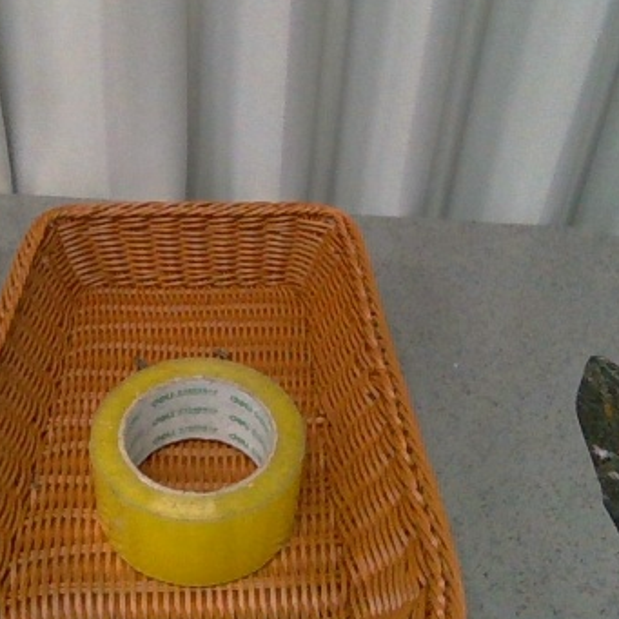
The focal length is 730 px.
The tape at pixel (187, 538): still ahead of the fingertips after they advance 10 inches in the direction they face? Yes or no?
no
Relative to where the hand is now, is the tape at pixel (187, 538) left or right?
left
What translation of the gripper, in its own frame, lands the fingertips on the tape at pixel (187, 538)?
0.7 inches left / 8.9 inches down / 5.4 inches forward
